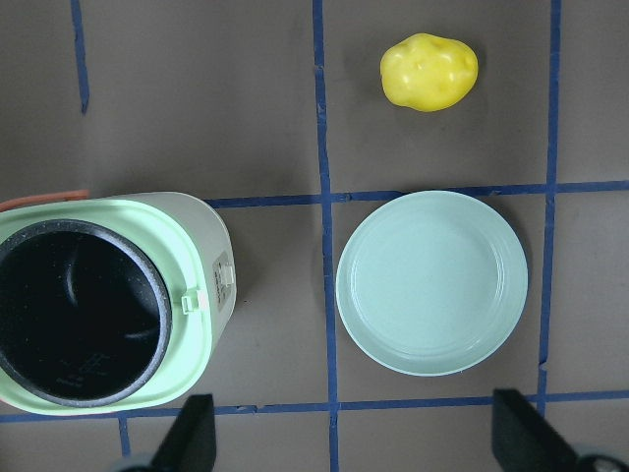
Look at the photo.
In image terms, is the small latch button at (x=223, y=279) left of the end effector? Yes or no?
yes
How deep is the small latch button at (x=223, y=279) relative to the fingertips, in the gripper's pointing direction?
Approximately 0.239 m.
